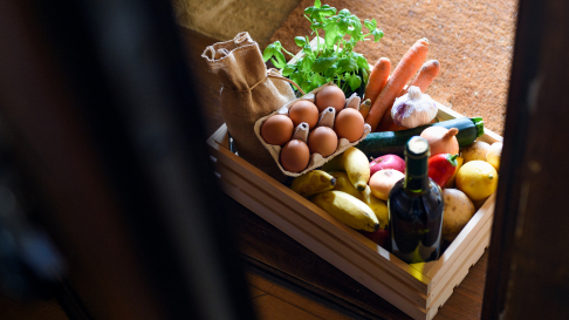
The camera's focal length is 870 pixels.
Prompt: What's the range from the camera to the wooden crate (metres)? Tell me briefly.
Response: The wooden crate sits about 1.27 metres away.

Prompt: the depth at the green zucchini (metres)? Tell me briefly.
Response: That's 1.35 metres.

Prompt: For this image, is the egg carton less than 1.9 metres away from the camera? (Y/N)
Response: Y

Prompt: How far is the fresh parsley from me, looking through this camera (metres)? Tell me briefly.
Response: The depth is 1.43 metres.

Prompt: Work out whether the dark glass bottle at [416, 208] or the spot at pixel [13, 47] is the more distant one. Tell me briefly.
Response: The dark glass bottle at [416, 208] is farther.

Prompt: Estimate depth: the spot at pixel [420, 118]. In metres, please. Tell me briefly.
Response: Estimated at 1.34 metres.

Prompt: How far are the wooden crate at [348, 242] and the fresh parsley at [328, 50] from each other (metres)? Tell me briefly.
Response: About 0.34 metres, straight-line.

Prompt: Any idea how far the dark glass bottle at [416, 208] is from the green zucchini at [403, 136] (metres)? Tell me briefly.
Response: It comes to 0.22 metres.

